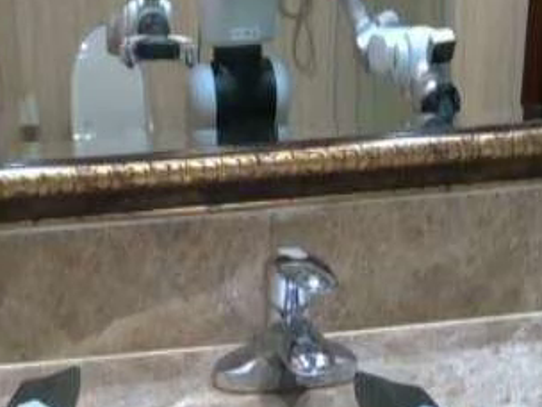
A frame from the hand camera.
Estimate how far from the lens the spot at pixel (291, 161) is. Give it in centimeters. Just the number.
52.3
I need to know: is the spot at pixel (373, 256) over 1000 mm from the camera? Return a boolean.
False
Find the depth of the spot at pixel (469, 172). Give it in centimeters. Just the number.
57.3
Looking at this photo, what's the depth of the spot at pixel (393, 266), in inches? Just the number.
22.9
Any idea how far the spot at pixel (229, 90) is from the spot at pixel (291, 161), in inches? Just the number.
11.0
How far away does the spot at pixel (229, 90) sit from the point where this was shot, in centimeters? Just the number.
77.8
